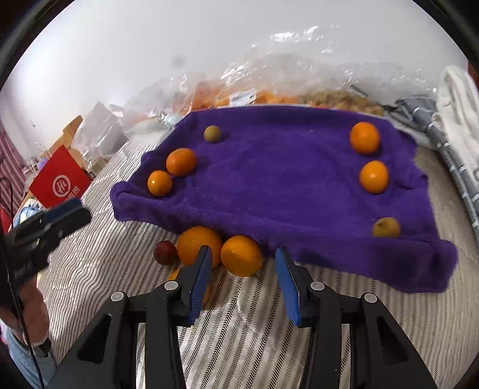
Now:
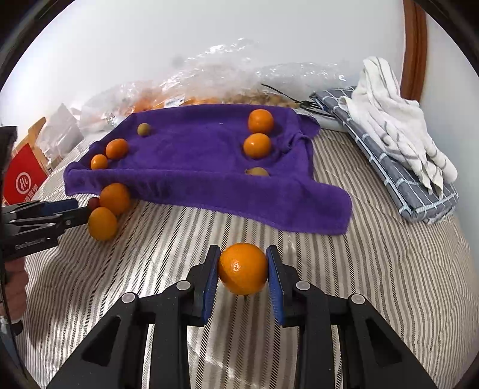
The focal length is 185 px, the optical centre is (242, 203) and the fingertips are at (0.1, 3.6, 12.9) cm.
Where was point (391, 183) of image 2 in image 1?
[478, 226]
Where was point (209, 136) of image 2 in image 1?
[302, 149]
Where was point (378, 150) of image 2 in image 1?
[472, 189]
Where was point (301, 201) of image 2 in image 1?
[431, 267]
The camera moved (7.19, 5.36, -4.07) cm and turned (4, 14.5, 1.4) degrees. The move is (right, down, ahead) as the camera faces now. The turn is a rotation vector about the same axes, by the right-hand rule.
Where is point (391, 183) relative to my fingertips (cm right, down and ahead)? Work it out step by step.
Same point in image 1: (478, 226)
Lens distortion: too large to triangulate
Depth ≈ 17.6 cm
Right of the camera ≈ 18.6 cm
Down from the camera ≈ -2.6 cm
Offset = (right, down, depth) - fingertips = (18.6, -2.6, 17.6) - (0.1, 3.6, 12.9) = (18.5, -6.2, 4.7) cm
Between the fingers? no
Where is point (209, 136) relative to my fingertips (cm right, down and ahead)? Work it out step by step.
Same point in image 1: (302, 149)
Lens distortion: too large to triangulate
Depth ≈ 27.6 cm
Right of the camera ≈ -5.3 cm
Down from the camera ≈ -10.6 cm
Offset = (right, down, depth) - fingertips = (-5.3, -10.6, 27.6) - (0.1, 3.6, 12.9) = (-5.4, -14.2, 14.7) cm
Between the fingers? no
